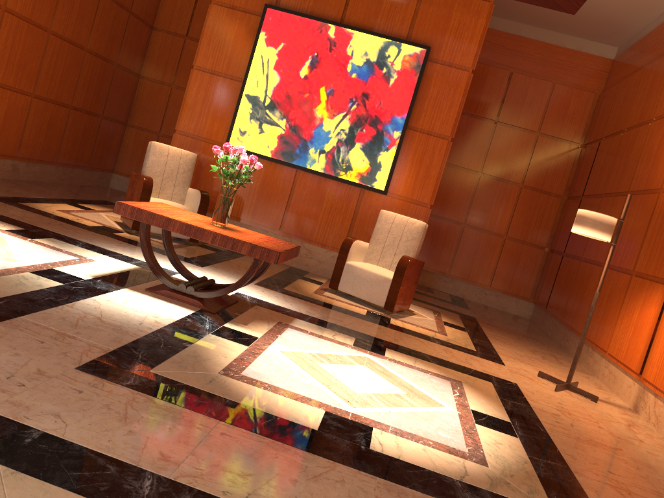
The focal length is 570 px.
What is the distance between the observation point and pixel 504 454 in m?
2.85

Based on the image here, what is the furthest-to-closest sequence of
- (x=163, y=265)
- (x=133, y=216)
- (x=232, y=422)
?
1. (x=163, y=265)
2. (x=133, y=216)
3. (x=232, y=422)

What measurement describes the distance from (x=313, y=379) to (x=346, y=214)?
371 cm

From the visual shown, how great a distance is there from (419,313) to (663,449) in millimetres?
2776

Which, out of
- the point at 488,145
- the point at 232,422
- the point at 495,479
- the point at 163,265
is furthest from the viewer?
the point at 488,145

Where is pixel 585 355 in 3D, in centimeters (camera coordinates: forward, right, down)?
(603, 266, 136)

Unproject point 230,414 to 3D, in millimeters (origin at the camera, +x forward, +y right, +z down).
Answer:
(2395, -423, 784)

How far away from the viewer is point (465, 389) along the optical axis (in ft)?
12.5

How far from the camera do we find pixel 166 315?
3481 millimetres

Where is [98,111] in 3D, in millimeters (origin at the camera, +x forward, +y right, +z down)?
(8464, -3434, -1691)

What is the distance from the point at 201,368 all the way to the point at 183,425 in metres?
0.63

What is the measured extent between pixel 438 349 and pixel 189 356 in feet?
8.04

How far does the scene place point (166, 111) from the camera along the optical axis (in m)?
9.27

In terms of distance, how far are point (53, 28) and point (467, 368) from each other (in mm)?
6220

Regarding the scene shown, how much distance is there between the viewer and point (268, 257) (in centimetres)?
369

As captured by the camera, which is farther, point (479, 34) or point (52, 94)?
point (52, 94)

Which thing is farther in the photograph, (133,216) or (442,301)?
(442,301)

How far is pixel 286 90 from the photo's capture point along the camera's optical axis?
6698mm

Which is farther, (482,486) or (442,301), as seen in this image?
(442,301)

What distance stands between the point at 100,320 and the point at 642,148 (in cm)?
561

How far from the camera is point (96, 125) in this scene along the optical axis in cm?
850

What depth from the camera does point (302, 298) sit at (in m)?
5.17

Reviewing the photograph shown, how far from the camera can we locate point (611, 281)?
5.82m
